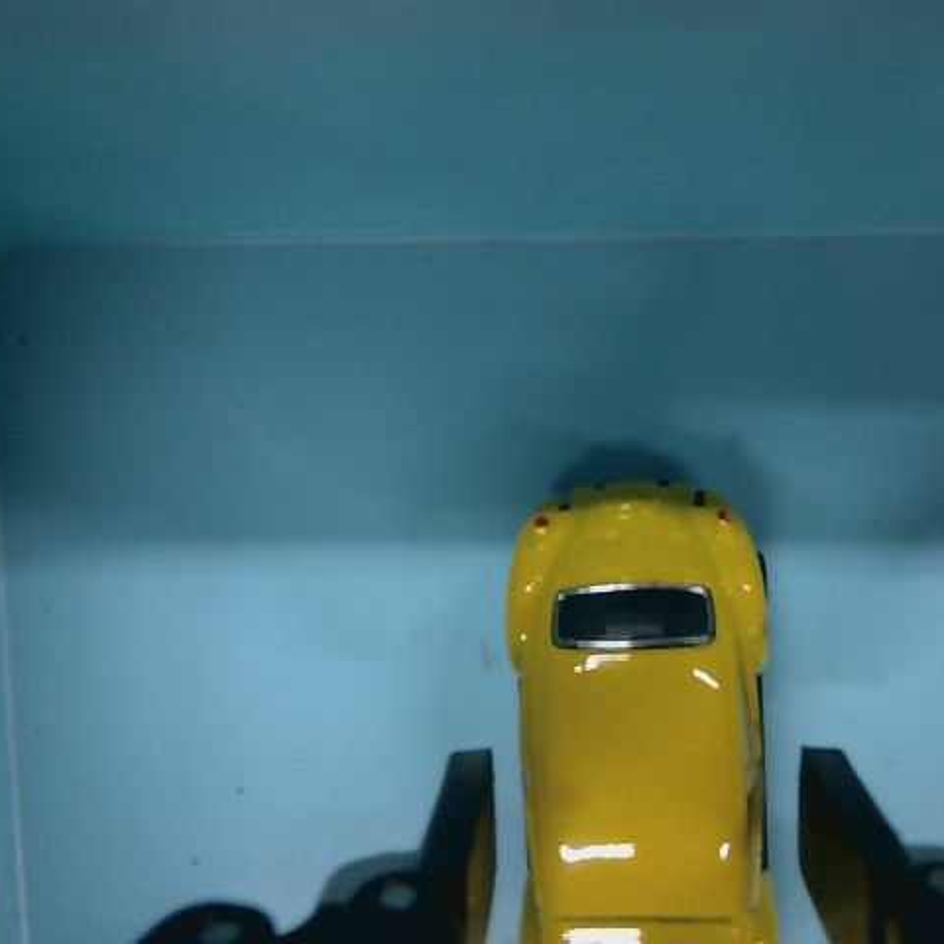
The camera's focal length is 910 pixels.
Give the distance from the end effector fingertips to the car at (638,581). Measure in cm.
~4.1 centimetres.
